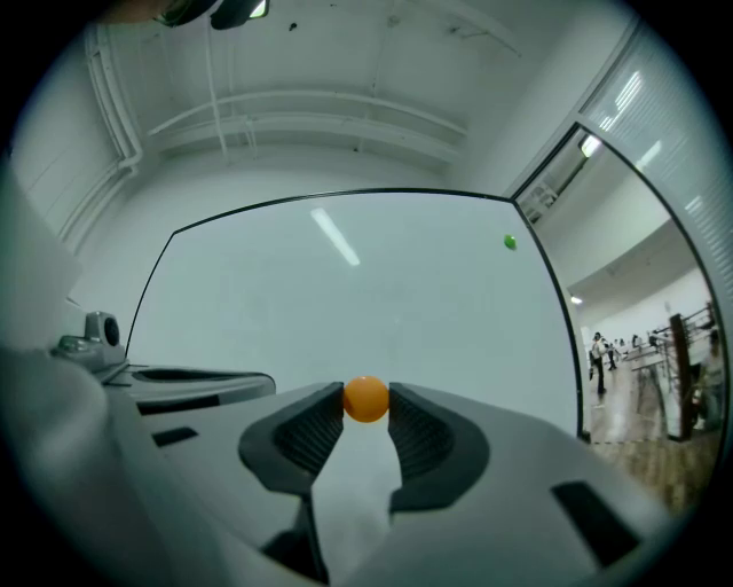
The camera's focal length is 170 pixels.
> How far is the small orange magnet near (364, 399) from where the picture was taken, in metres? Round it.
Estimated at 0.11m.
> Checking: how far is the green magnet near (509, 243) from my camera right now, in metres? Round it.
Roughly 0.30m.
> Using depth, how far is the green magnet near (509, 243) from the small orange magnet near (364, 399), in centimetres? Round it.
That's roughly 40cm.
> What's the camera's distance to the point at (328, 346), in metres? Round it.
Depth: 0.24m.
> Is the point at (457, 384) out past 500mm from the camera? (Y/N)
N
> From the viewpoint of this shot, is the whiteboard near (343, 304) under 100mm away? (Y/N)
N
